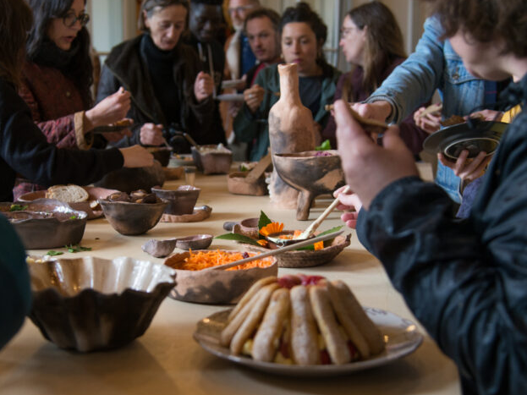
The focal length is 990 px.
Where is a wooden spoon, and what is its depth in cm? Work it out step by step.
Pixel: (279, 249)
Opposite edges: (201, 270), (343, 231)
Size in pixels = √((343 - 201)² + (270 - 231)²) = 147 px
True size ≈ 26.0 cm
Distance from the camera = focal length × true size / size in pixels = 990 × 26.0 / 147 = 175.1 cm
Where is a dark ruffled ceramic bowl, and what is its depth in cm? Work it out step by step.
Pixel: (96, 300)
Opposite edges: (32, 305), (174, 285)
Size in pixels = √((174 - 32)² + (305 - 285)²) = 143 px
True size ≈ 20.2 cm
Distance from the camera = focal length × true size / size in pixels = 990 × 20.2 / 143 = 139.8 cm
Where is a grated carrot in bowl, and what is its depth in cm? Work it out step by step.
Pixel: (219, 260)
Opposite edges: (172, 266), (272, 260)
Size in pixels = √((272 - 172)² + (266 - 260)²) = 100 px
True size ≈ 17.4 cm
Distance from the camera = focal length × true size / size in pixels = 990 × 17.4 / 100 = 172.3 cm
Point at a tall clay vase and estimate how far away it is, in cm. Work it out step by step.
Pixel: (288, 133)
Opposite edges: (283, 207), (293, 63)
Size in pixels = √((293 - 283)² + (207 - 63)²) = 144 px
True size ≈ 37.2 cm
Distance from the camera = focal length × true size / size in pixels = 990 × 37.2 / 144 = 255.8 cm
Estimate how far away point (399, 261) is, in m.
1.274
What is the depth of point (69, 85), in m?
3.169
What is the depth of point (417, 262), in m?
1.258
